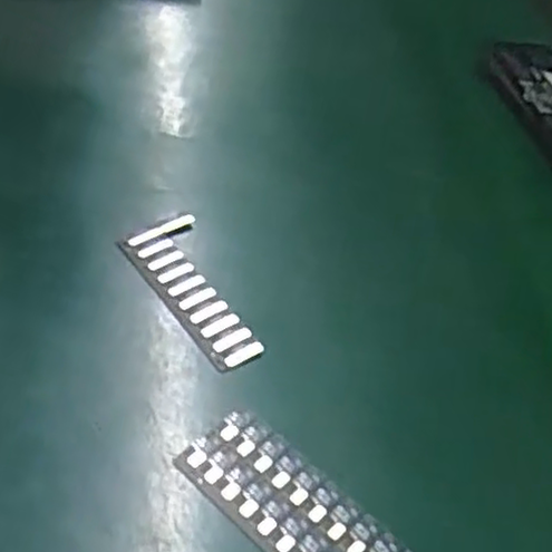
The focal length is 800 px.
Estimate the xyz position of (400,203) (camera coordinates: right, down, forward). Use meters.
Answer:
(0.072, -0.042, 0.480)

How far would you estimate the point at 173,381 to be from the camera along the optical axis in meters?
0.357

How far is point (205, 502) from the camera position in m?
0.321

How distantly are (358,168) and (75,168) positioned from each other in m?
0.170

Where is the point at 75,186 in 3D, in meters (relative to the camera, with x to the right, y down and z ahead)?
(-0.119, -0.053, 0.464)

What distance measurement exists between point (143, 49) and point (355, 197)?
19.9 centimetres

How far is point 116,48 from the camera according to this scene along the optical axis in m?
0.550

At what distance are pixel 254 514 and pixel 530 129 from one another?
1.072 feet

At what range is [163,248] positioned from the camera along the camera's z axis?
1.352ft

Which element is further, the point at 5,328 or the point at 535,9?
the point at 535,9

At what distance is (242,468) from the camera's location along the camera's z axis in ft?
1.092

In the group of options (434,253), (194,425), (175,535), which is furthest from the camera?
(434,253)

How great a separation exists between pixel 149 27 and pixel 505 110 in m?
0.257

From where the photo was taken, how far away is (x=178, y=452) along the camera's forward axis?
0.335 meters

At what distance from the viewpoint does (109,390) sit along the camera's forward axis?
1.150ft

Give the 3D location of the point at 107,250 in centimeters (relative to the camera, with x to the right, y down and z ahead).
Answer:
(-8.8, -1.3, 41.0)

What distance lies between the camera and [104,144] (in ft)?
1.629

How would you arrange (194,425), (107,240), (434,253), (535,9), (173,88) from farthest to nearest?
1. (535,9)
2. (173,88)
3. (434,253)
4. (107,240)
5. (194,425)

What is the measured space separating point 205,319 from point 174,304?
18 mm

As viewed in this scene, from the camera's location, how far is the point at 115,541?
0.303 meters

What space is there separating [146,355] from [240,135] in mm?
176

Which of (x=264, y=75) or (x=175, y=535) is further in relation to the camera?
(x=264, y=75)
